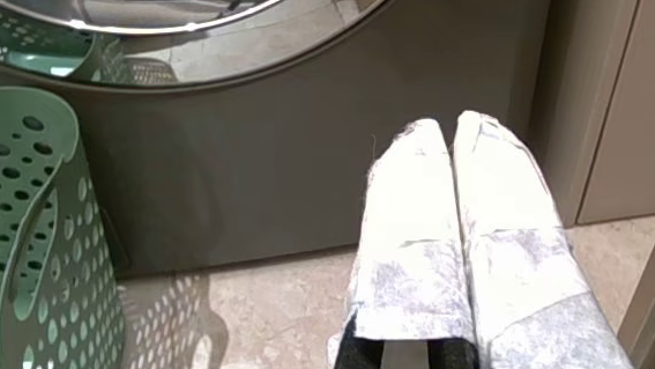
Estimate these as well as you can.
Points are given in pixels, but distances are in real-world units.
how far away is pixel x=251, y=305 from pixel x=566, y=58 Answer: Somewhere around 17.3 inches.
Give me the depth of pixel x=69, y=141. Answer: Maybe 26.1 inches.
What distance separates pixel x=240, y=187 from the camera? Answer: Depth: 31.0 inches.
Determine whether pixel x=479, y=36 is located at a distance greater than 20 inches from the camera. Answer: yes
